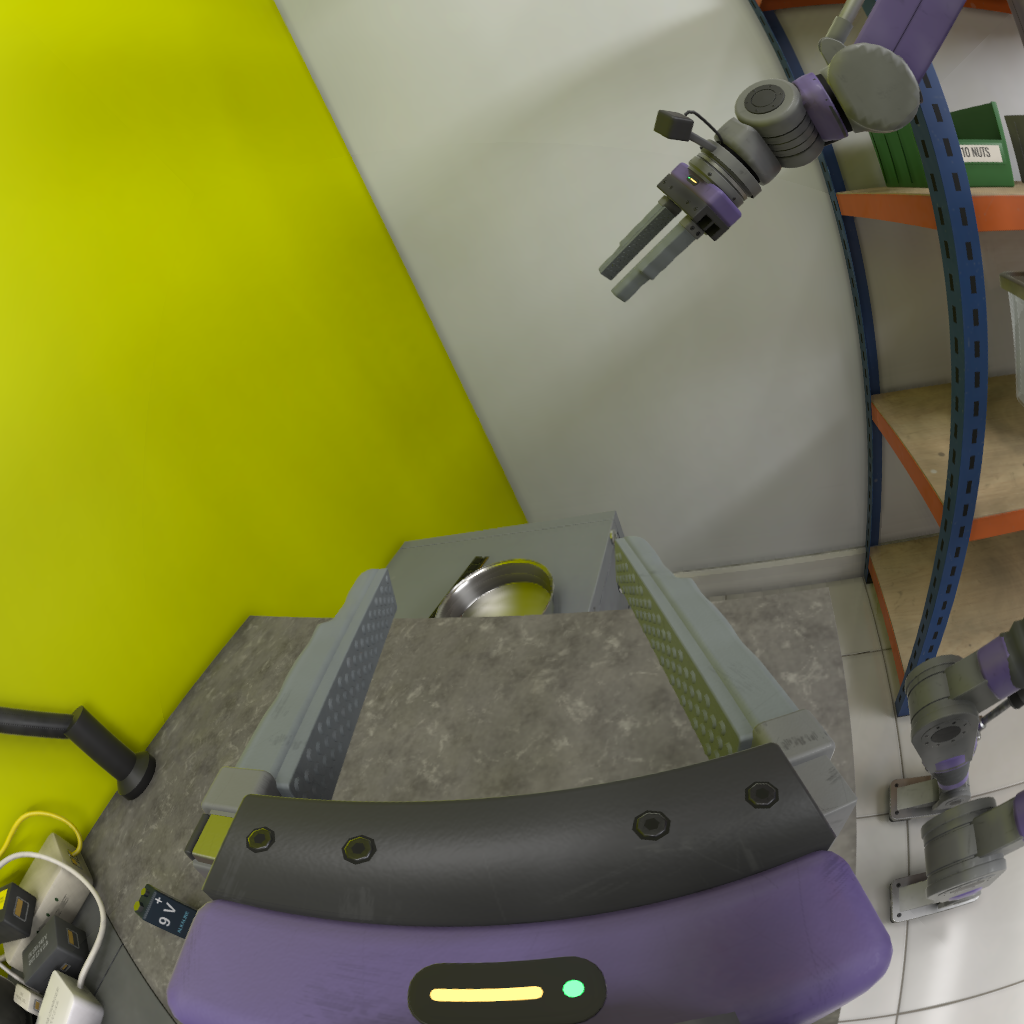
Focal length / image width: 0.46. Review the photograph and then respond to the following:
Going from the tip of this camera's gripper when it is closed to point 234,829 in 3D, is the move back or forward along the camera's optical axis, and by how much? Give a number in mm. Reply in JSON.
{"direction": "back", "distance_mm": 118}

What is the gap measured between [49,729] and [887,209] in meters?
1.157

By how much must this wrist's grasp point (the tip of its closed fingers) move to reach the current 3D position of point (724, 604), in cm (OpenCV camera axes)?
(14.0, 3.7, 11.1)

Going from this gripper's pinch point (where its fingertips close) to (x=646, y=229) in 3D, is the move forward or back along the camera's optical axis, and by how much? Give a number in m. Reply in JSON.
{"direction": "forward", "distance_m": 0.231}

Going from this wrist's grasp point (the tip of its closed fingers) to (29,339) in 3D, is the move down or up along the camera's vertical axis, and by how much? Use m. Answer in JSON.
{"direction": "up", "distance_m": 0.219}

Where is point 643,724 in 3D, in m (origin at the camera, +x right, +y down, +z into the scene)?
(0.072, 0.117, 0.234)

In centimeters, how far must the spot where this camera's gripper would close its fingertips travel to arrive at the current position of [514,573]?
42.5

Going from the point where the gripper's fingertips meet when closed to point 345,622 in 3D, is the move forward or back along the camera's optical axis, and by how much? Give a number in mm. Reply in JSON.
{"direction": "back", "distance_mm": 41}

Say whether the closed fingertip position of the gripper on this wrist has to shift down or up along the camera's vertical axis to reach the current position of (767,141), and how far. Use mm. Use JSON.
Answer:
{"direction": "up", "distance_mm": 350}

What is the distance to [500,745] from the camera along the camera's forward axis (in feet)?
0.852

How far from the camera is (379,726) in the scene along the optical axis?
0.309 meters

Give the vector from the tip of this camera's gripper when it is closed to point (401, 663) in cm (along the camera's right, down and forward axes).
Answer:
(-8.6, 10.0, 19.4)

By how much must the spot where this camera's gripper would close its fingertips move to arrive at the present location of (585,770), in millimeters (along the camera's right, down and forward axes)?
(43, 116, 57)

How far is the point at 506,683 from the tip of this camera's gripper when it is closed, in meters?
0.163

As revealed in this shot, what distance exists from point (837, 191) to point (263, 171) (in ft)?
3.439

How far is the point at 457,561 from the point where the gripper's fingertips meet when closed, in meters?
0.559

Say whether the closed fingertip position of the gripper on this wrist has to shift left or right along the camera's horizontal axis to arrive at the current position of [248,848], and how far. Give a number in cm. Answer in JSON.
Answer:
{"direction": "left", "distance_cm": 3.3}

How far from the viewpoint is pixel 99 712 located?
13.59 inches

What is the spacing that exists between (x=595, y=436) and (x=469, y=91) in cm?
82.8

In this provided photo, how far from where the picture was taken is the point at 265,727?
0.084 meters
